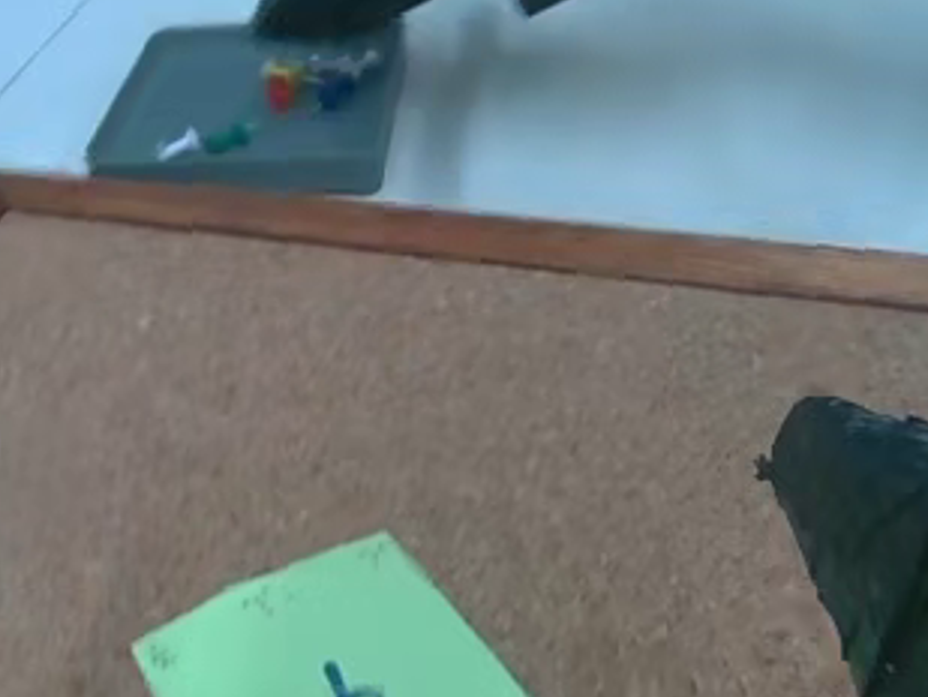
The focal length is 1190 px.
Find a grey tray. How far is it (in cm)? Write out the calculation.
Location: (199, 76)
Opposite edges: (114, 98), (390, 110)
Apparent size = sqrt((390 - 114)^2 + (110 - 98)^2) = 276 px
Real size ≈ 9.2 cm
Distance = focal length * real size / apparent size = 1190 * 9.2 / 276 = 39.7 cm
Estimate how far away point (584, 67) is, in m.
0.376
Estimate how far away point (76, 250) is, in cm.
31.5
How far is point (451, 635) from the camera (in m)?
0.205
